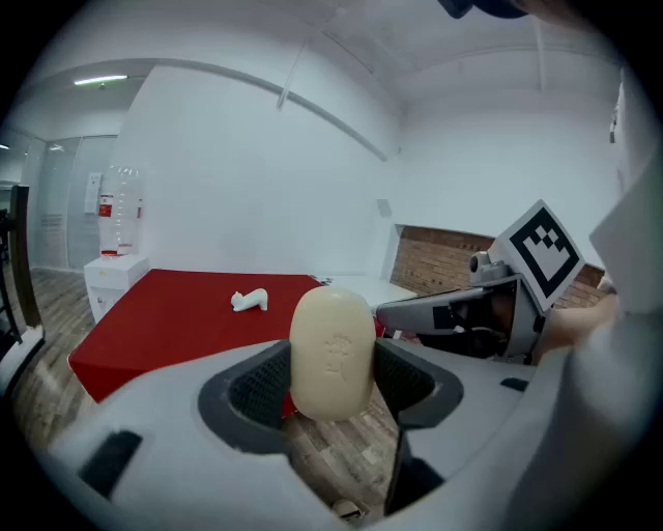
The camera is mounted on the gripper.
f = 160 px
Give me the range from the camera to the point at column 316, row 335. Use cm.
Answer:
8.6 cm.
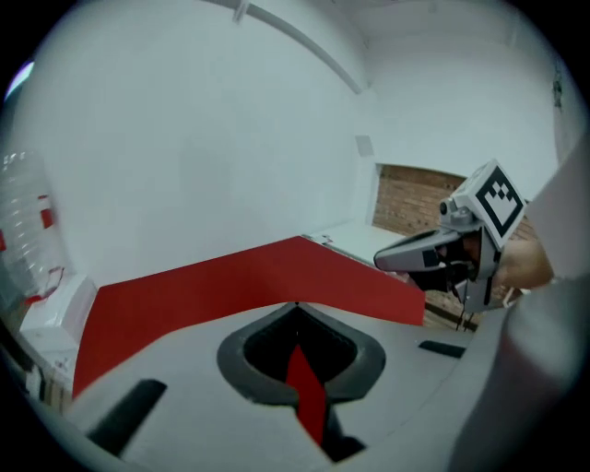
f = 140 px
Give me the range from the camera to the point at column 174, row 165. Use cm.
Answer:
38.7 cm.
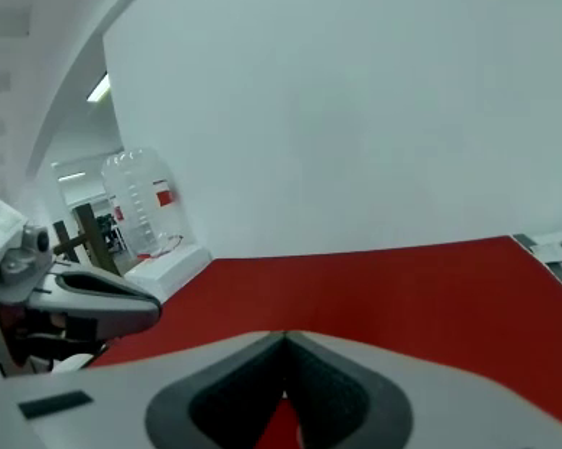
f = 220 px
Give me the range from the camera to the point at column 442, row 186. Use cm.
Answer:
55.9 cm.
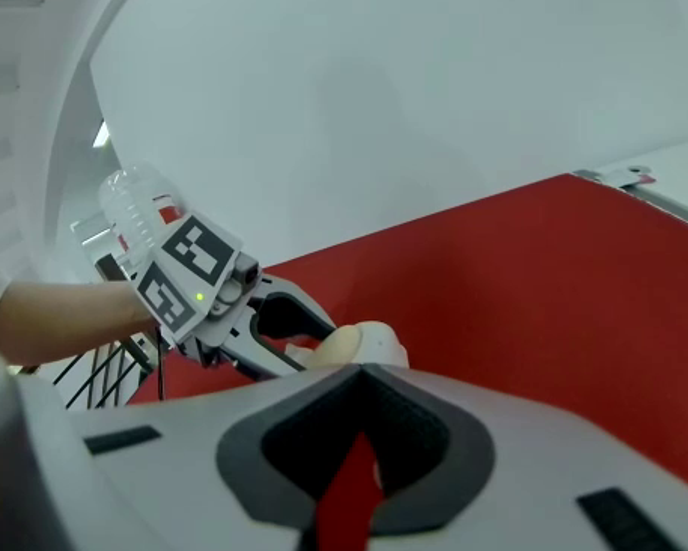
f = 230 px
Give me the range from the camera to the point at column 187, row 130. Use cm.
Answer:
58.8 cm.
